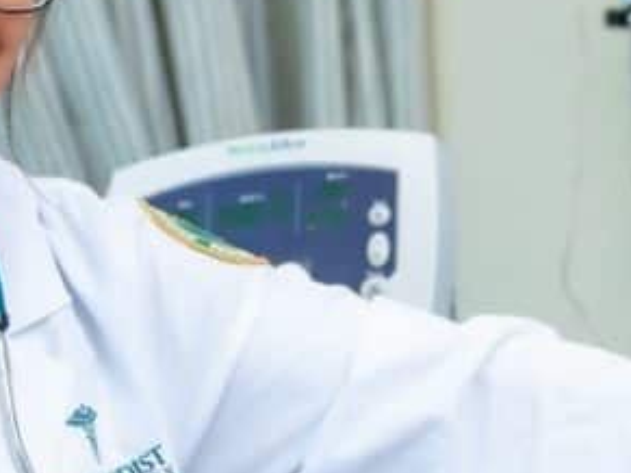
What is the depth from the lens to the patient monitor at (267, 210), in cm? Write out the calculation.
Edge pixels: (110, 182), (450, 272)
True size parallel to the image plane ≈ 33.8 cm
Size in pixels = sqrt((450 - 110)^2 + (272 - 182)^2) = 352 px
Focal length ≈ 1900 px
Depth = focal length * true size / size in pixels = 1900 * 33.8 / 352 = 182.4 cm
